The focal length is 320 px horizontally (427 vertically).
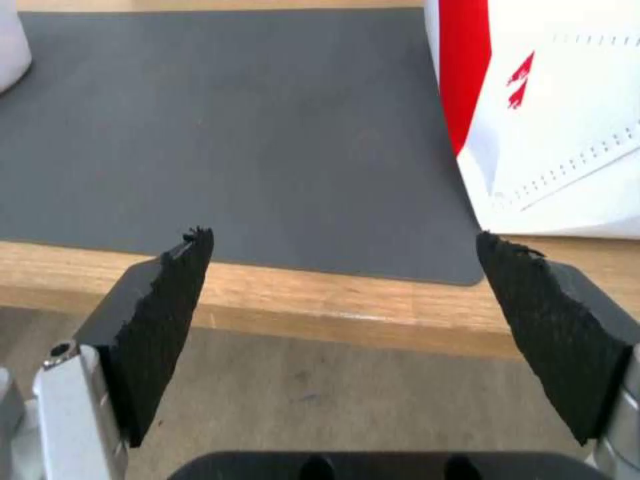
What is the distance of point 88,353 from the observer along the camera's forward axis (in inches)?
2.68

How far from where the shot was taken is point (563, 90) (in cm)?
16.1

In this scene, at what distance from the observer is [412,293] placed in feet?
0.633

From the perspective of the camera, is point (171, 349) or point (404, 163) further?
point (404, 163)

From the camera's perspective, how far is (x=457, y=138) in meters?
0.214

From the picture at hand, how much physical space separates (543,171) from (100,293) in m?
0.277

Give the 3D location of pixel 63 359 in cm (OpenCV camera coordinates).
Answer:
(-5.3, 1.8, 6.6)

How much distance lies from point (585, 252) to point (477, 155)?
0.278 ft

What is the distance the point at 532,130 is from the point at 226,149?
0.223 m

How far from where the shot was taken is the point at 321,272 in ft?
0.667

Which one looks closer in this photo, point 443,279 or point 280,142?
point 443,279

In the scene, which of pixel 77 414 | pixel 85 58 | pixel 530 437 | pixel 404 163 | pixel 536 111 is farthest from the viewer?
pixel 530 437

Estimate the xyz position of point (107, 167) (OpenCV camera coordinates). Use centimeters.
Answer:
(-18.5, -4.9, 28.0)

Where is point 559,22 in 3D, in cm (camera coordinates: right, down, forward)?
(11.0, -7.6, 14.8)

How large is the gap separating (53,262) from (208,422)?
2.243ft

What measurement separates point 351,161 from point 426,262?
92mm

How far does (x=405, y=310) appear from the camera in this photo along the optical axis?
187mm

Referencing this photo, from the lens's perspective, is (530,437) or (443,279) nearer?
(443,279)

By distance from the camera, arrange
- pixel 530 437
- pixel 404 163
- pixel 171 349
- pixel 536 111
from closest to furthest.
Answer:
pixel 171 349 < pixel 536 111 < pixel 404 163 < pixel 530 437

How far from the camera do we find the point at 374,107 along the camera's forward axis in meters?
0.303

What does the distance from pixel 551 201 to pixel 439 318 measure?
88mm

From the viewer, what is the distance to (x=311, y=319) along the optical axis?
7.45 inches

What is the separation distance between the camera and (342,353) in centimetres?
90.1
